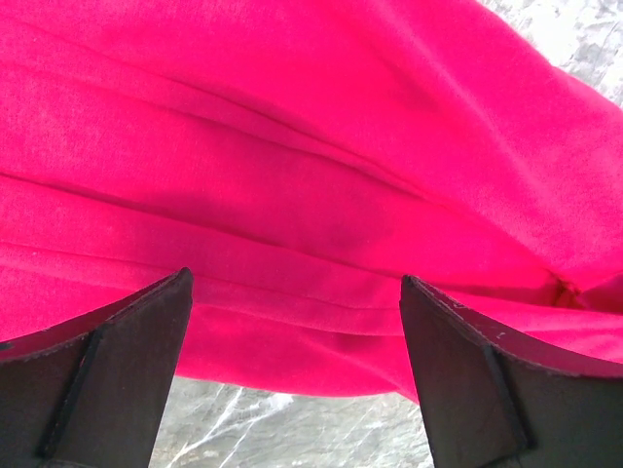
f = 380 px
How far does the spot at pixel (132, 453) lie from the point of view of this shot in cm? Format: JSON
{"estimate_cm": 10}
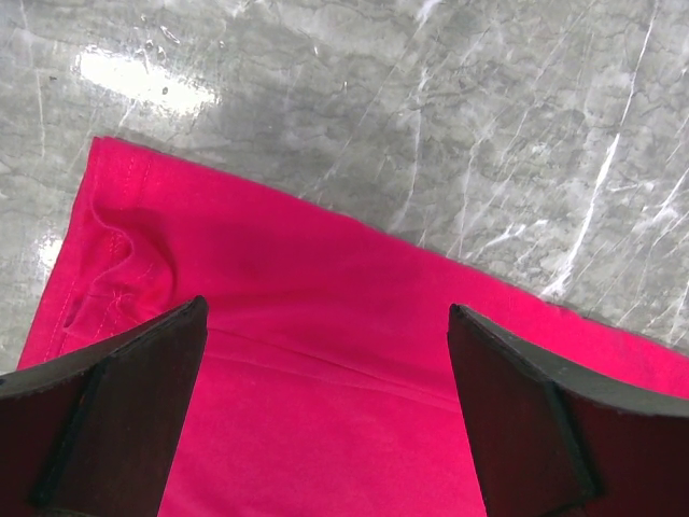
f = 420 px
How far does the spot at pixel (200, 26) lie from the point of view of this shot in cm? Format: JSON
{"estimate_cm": 18}
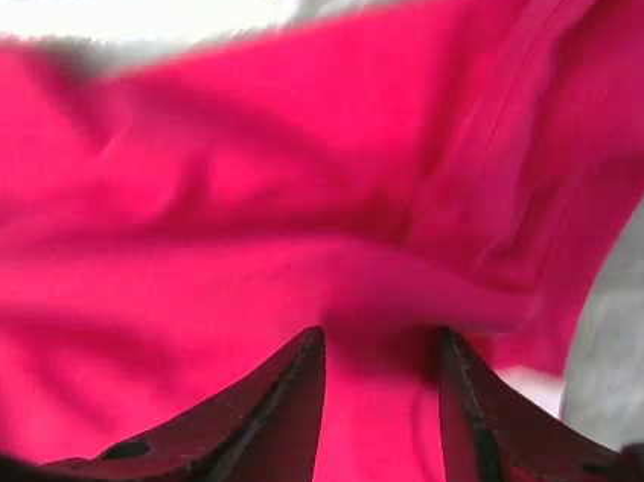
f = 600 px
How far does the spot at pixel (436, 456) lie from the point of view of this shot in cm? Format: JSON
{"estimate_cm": 20}
